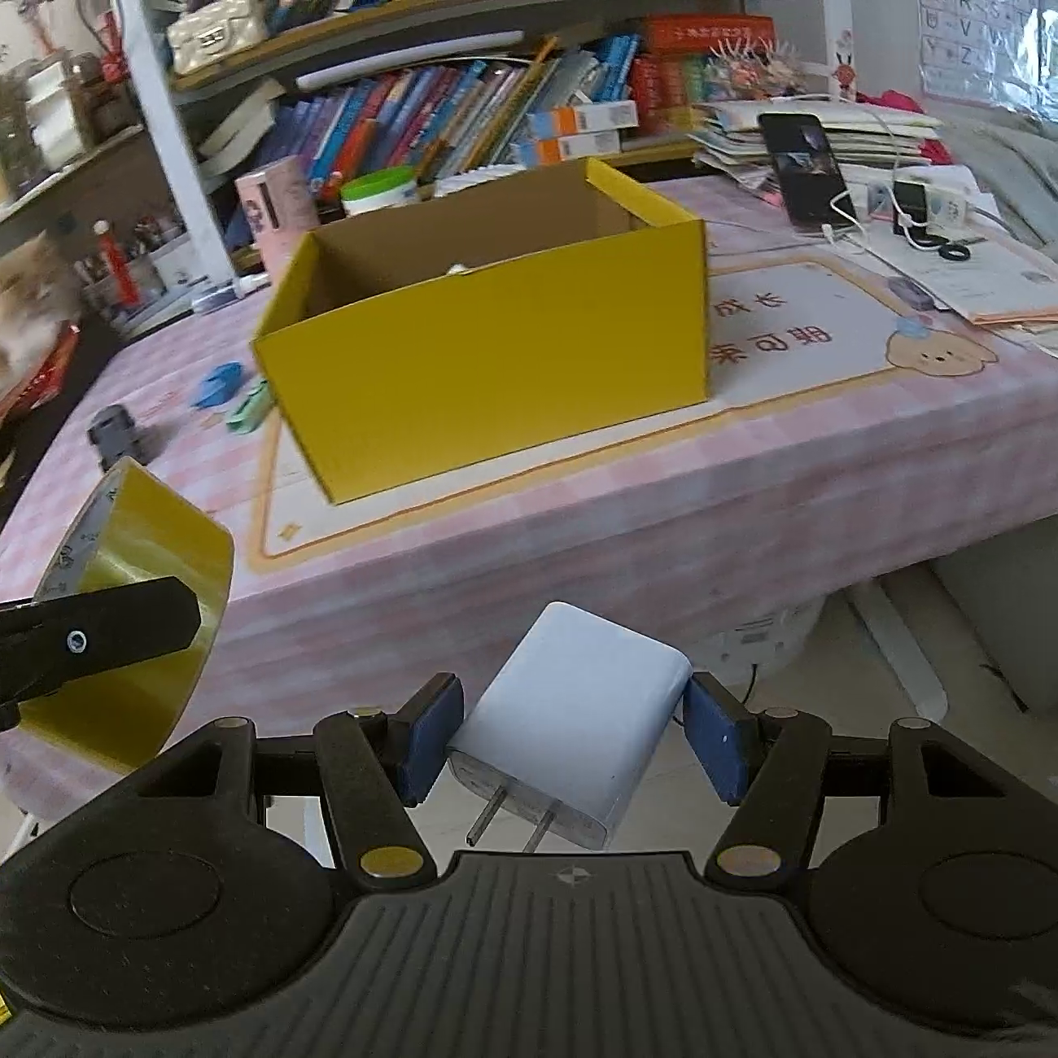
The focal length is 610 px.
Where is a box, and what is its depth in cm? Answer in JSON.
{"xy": [494, 351], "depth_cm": 29.7}
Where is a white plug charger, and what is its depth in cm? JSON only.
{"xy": [583, 717], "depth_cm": 11.7}
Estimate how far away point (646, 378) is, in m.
0.332
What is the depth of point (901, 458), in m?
0.349
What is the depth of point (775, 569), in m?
0.393
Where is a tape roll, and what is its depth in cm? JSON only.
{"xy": [136, 554], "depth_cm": 11.8}
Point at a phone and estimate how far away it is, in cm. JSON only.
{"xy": [807, 168], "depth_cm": 51.0}
